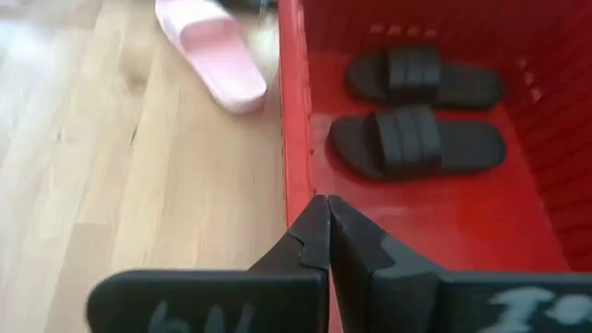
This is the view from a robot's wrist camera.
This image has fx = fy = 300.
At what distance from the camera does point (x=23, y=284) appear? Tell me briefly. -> Close to 316 millimetres.
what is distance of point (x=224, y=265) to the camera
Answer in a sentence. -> It's 363 millimetres away.
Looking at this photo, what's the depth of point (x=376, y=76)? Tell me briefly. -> Roughly 485 millimetres from the viewpoint.
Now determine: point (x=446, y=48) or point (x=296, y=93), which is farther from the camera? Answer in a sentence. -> It's point (x=446, y=48).
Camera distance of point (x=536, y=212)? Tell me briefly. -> About 450 millimetres.
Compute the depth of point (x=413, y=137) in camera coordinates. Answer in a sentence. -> I'd say 402 millimetres.
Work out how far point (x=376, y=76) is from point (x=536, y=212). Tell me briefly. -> About 320 millimetres, straight-line.
